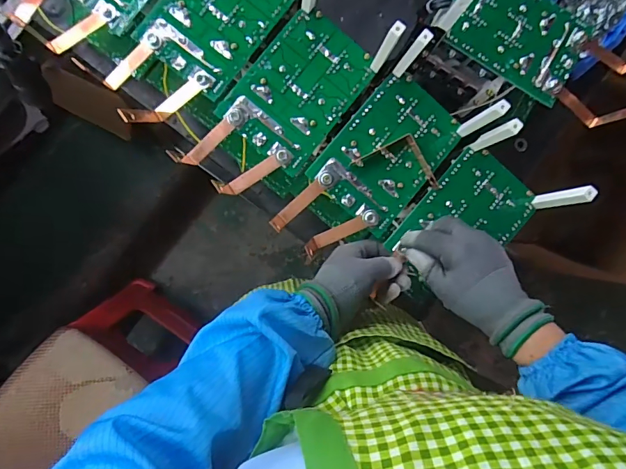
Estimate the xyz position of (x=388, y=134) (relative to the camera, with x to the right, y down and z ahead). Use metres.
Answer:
(0.087, -0.114, 0.485)

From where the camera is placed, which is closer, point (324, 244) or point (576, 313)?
point (324, 244)

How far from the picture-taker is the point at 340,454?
0.195 m

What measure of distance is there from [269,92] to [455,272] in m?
0.277

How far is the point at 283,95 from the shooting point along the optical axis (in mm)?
475

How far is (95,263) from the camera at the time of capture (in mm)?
1227

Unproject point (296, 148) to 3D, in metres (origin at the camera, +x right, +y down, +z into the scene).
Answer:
(-0.019, -0.096, 0.474)

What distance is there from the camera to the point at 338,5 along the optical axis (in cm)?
60.9

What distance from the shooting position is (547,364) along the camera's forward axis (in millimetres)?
366

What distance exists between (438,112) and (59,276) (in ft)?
4.446

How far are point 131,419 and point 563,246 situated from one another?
4.144ft

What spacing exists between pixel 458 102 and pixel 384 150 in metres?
0.185

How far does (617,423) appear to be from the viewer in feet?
1.052

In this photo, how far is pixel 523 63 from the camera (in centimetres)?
50.1

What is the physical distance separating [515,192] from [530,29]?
193 millimetres

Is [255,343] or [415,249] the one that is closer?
[255,343]

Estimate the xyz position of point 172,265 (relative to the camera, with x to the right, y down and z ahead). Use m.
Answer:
(-0.424, 0.093, 1.271)

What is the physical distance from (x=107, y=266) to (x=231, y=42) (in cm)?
98.7

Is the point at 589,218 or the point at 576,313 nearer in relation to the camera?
the point at 589,218

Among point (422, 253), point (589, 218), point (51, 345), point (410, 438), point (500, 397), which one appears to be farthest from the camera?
point (589, 218)

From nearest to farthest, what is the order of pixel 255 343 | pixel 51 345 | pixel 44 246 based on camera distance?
pixel 255 343 < pixel 51 345 < pixel 44 246

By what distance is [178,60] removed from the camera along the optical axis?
0.464 m

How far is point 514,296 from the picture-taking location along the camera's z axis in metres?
0.407
